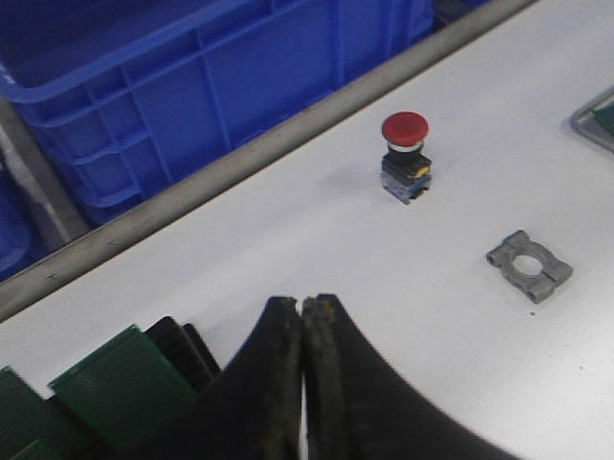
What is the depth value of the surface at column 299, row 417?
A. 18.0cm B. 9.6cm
B

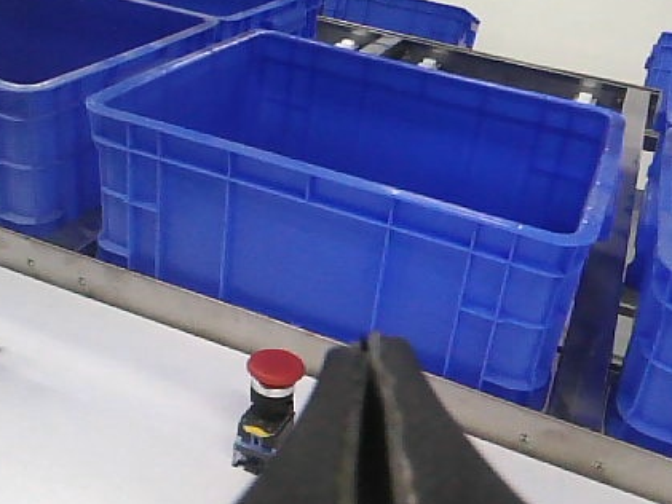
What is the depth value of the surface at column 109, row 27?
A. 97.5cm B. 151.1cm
A

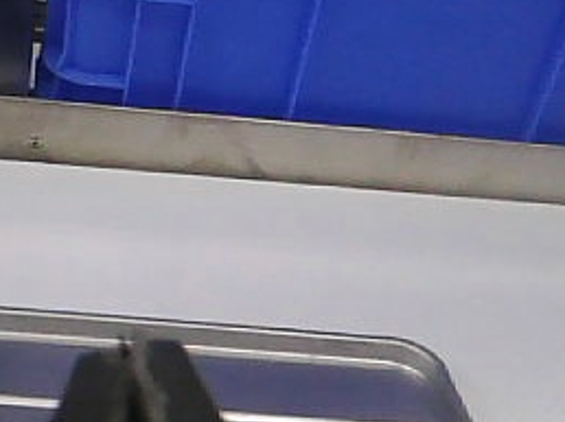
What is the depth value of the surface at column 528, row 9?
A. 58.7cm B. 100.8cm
A

